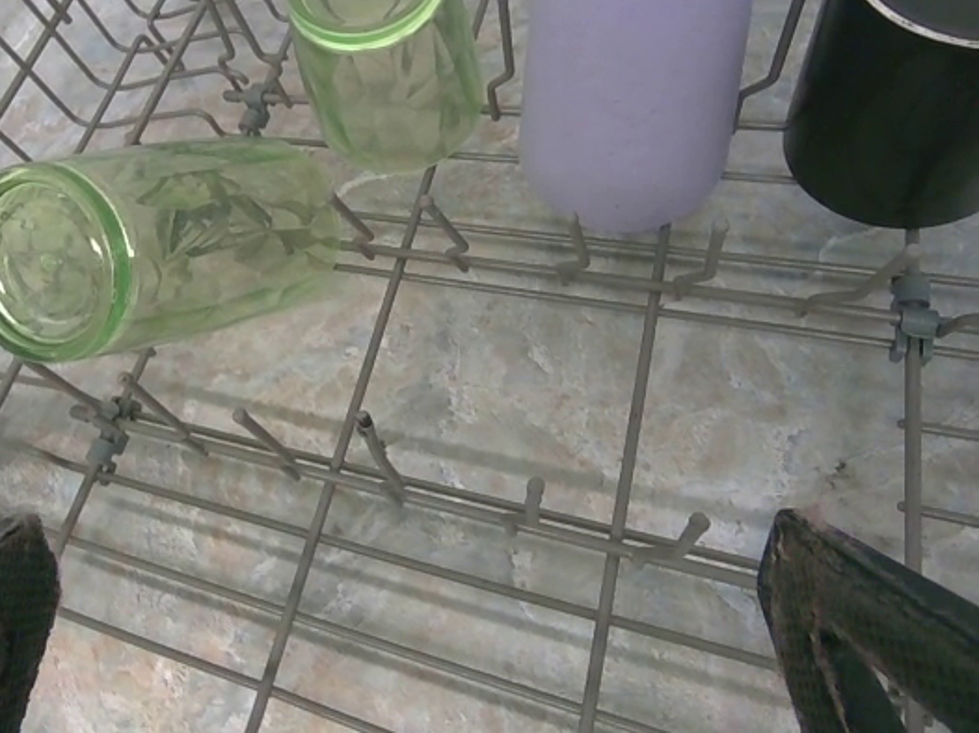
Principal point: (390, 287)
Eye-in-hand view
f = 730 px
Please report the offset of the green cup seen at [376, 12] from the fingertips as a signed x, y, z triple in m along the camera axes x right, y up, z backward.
(-0.007, 0.138, -0.178)

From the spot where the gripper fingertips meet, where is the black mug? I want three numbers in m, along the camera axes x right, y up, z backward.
(0.157, 0.084, -0.139)

